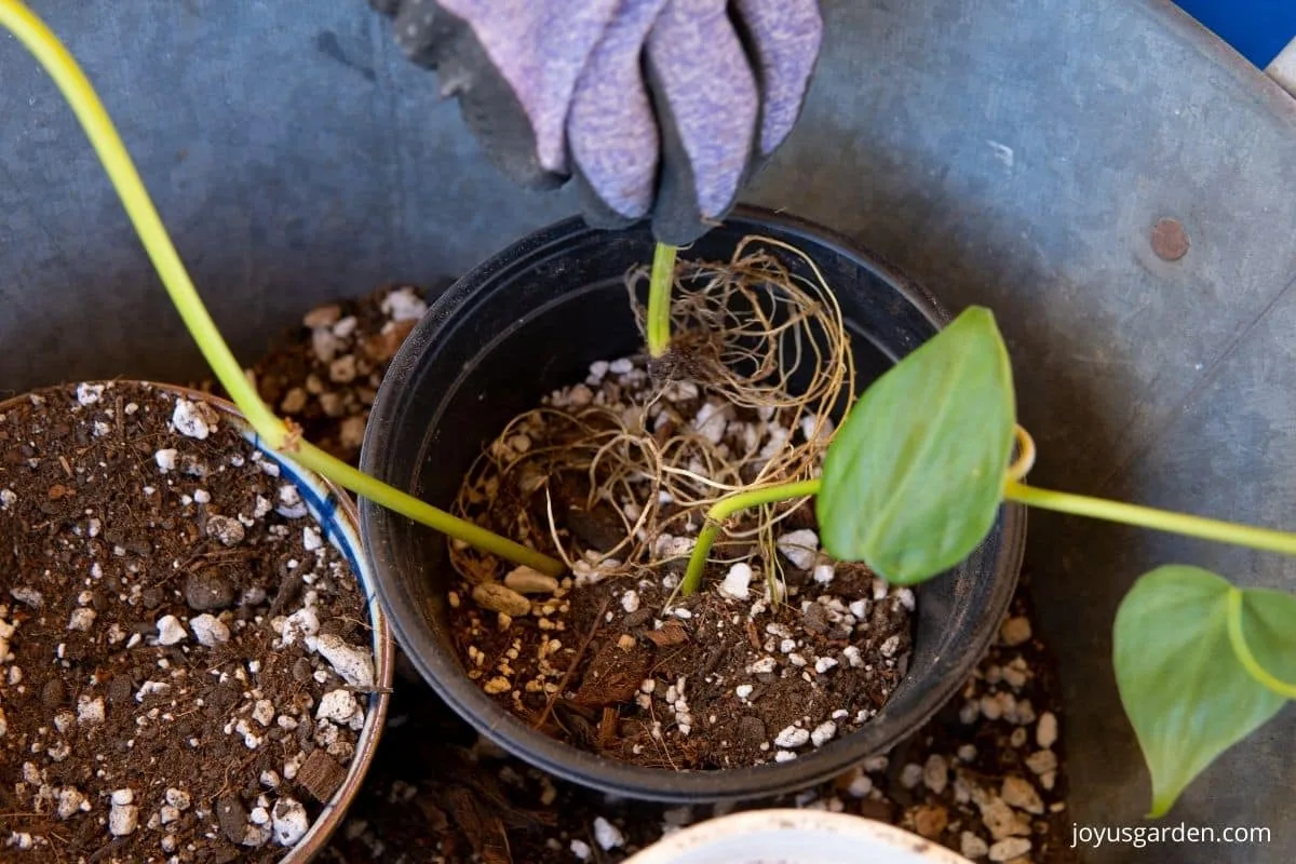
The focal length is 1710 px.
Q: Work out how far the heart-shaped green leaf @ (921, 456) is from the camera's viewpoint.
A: 15.1 inches
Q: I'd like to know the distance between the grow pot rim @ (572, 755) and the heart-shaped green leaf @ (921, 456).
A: 4.5 inches
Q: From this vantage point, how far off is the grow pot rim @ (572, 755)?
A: 16.5 inches
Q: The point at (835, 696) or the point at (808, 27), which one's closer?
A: the point at (808, 27)
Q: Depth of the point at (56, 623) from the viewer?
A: 19.0 inches
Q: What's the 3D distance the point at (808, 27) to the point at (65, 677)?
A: 10.7 inches
